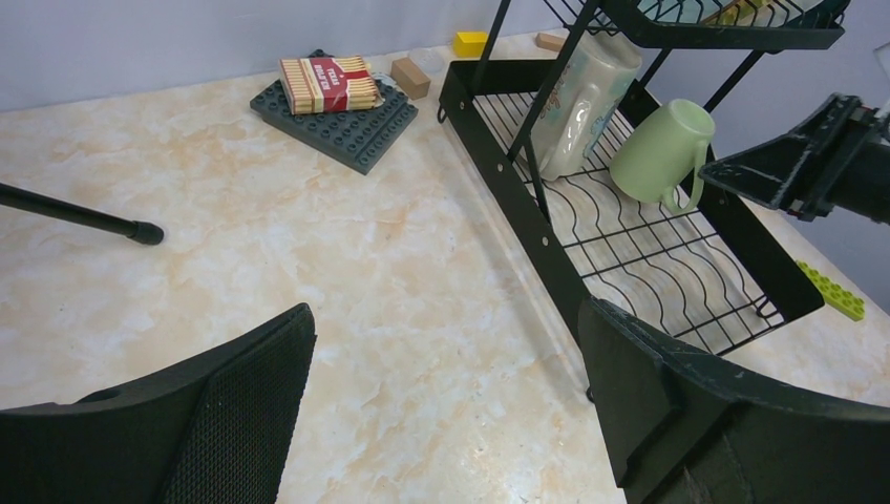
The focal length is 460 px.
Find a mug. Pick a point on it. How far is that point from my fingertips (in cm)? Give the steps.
Where the fingertips would meet: pixel (452, 311), depth ≈ 14.9 cm
Mug: pixel (662, 152), depth ≈ 50.0 cm
Ahead = object depth - fingertip depth = 50.0 - 14.9 = 35.1 cm
Right of the fingertips ≈ 23.3 cm
Down from the fingertips ≈ -12.9 cm
Straight-line distance = √(ahead² + right² + down²) = √(35.1² + 23.3² + (-12.9)²) = 44.1 cm
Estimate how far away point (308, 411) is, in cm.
34.5
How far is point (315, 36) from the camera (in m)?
0.54
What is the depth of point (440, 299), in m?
0.43
